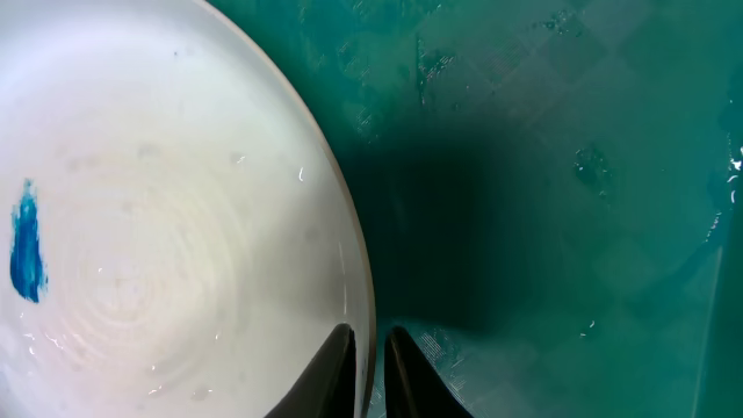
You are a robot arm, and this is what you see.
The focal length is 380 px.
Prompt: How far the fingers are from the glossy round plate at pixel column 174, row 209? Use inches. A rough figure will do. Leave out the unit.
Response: 3

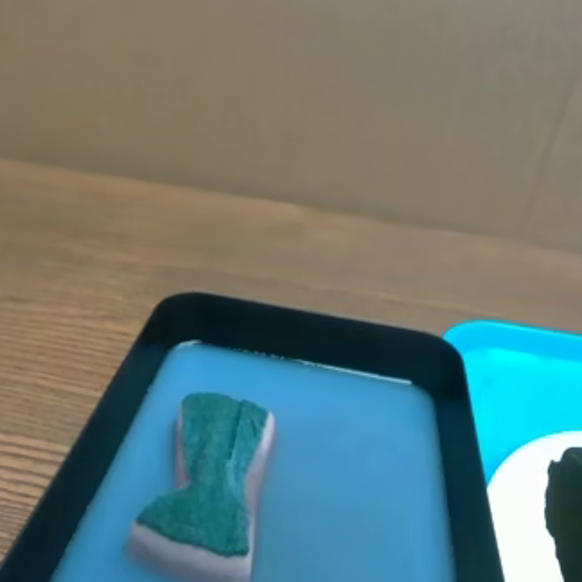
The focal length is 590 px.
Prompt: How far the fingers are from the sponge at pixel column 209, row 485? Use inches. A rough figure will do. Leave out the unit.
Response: 7

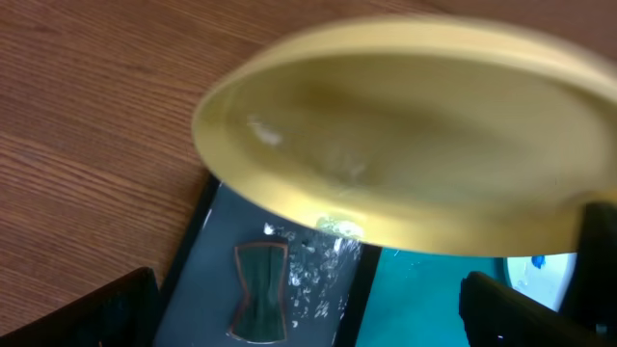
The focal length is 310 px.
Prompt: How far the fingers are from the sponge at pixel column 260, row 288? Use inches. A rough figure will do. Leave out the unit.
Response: 10

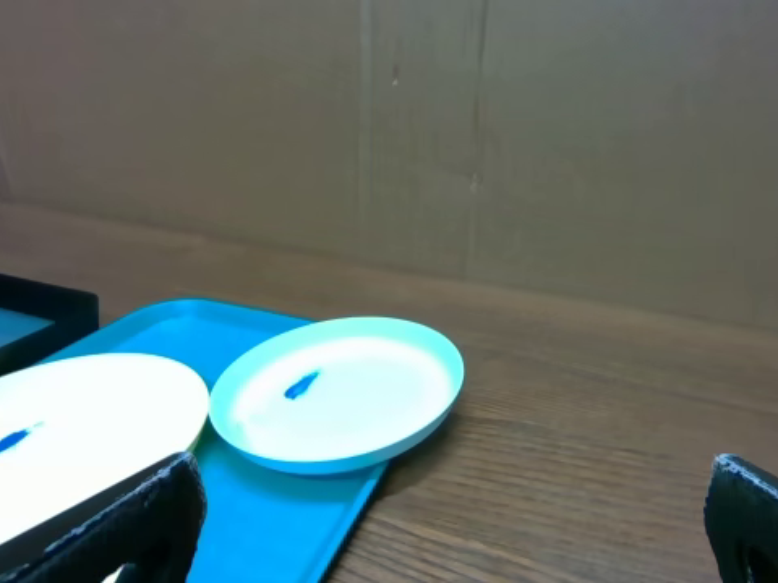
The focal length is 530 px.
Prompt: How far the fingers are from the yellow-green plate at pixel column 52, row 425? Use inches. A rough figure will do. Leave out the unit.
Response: 16

